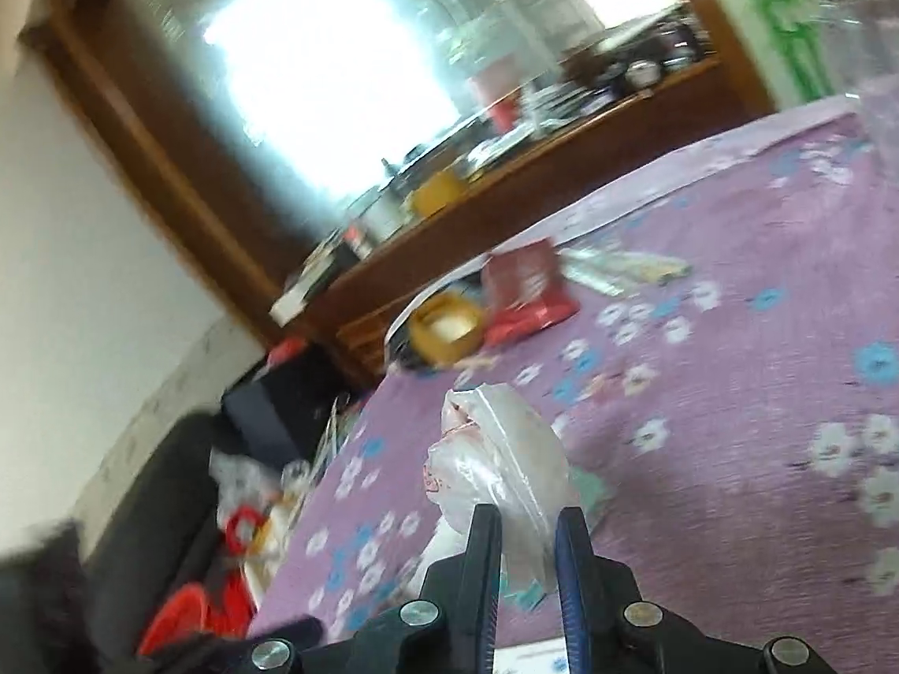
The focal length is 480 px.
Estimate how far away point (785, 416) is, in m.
0.209
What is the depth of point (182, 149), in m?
1.003
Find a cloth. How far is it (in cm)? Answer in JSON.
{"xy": [882, 437], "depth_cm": 16.6}
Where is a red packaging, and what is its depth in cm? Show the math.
Location: (527, 299)
Endpoints: (486, 302), (564, 280)
Size in the image = √((564 − 486)² + (302 − 280)²) = 81 px
Real size ≈ 7.8 cm
Distance = focal length × real size / size in the image = 480 × 7.8 / 81 = 46.2 cm
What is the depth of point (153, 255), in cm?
131.0
